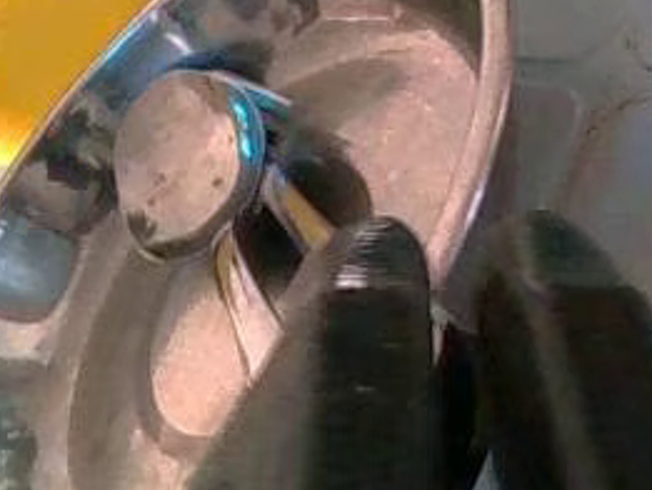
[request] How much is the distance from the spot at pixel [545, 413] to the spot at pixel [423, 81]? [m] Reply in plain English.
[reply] The straight-line distance between the spot at pixel [545, 413] and the spot at pixel [423, 81] is 0.132 meters.
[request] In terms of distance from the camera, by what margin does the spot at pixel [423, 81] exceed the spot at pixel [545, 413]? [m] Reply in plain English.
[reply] Relative to the spot at pixel [545, 413], the spot at pixel [423, 81] is further back by 0.124 meters.
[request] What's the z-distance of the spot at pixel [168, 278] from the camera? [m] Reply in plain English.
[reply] Looking through the camera, the spot at pixel [168, 278] is about 0.228 meters away.
